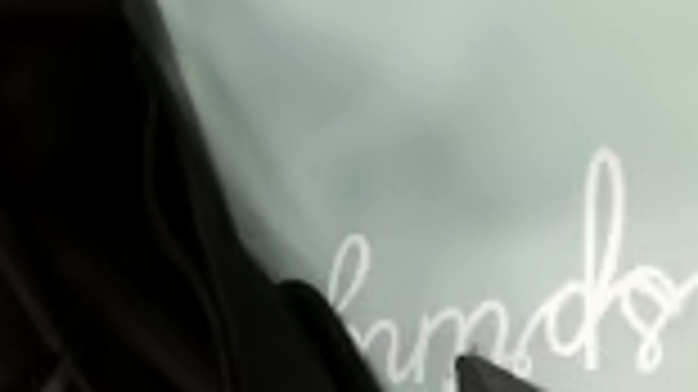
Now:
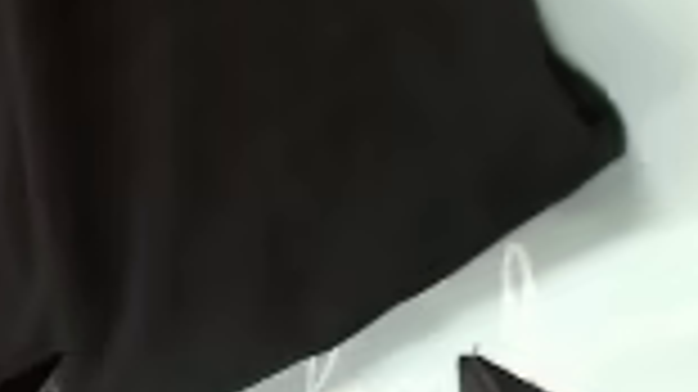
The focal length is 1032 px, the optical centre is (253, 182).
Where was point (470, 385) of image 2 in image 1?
on the gripper
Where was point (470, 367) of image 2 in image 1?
on the gripper
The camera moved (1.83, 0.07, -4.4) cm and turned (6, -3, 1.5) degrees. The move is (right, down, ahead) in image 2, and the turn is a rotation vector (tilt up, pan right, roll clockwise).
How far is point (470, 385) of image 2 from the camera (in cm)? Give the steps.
Same point in image 1: it moves with the camera, so can't triangulate
Depth by eye ≈ 18.6 cm
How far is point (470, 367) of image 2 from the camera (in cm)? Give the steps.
Same point in image 1: it moves with the camera, so can't triangulate
Depth by eye ≈ 19.0 cm
